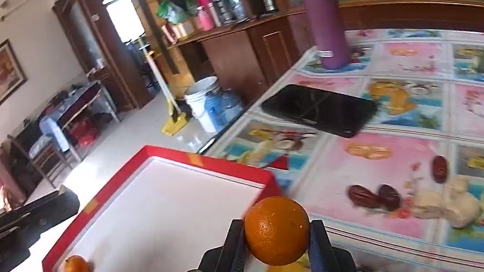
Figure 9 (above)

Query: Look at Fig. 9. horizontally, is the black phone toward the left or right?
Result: right
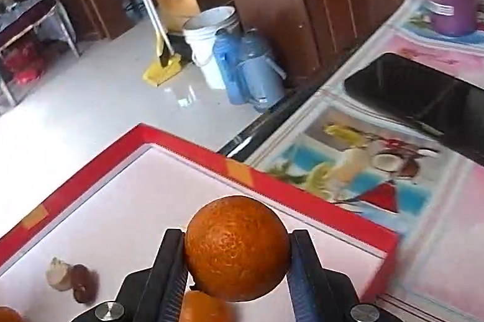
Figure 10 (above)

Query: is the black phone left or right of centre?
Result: right
